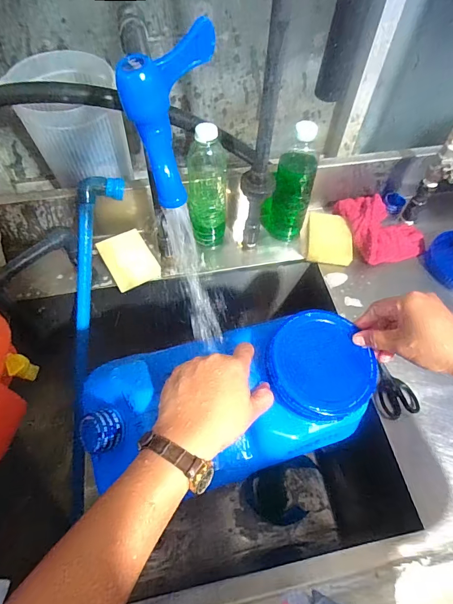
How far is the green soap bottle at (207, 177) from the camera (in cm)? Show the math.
Opposite edges: (207, 121), (207, 247)
Real size ≈ 20.7 cm
Apparent size = 247 - 121 = 126 px
Focal length ≈ 360 px
Depth = focal length × real size / apparent size = 360 × 20.7 / 126 = 59.1 cm
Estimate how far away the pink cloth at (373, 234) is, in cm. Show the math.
Opposite edges: (360, 196), (400, 262)
Real size ≈ 14.2 cm
Apparent size = √((400 - 360)² + (262 - 196)²) = 77 px
Depth = focal length × real size / apparent size = 360 × 14.2 / 77 = 66.4 cm
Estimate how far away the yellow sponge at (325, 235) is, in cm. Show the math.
Opposite edges: (328, 213), (328, 265)
Real size ≈ 9.7 cm
Apparent size = 265 - 213 = 52 px
Depth = focal length × real size / apparent size = 360 × 9.7 / 52 = 67.2 cm
